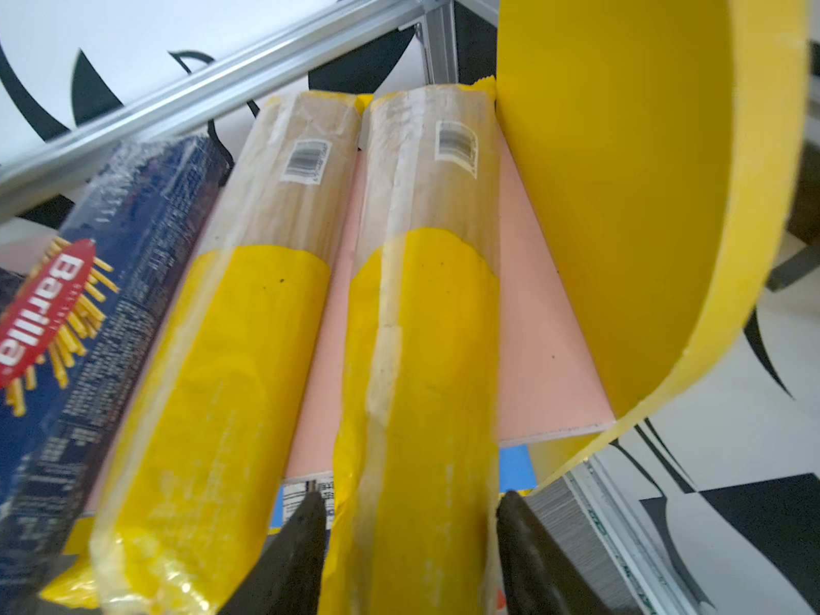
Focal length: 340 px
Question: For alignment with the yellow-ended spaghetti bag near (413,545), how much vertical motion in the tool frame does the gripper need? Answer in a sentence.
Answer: In the end effector frame, the vertical misalignment between the approach axis and the yellow-ended spaghetti bag near (413,545) is 1.0 cm down.

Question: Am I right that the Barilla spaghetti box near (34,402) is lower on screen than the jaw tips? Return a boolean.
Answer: False.

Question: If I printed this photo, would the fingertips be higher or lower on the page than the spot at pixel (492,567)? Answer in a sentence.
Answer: In the photo, the fingertips appear higher than the spot at pixel (492,567).

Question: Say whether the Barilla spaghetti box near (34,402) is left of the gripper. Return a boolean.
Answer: True

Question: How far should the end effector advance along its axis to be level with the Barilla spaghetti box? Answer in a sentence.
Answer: The gripper's remaining advance to be level with the Barilla spaghetti box is 6.0 cm.

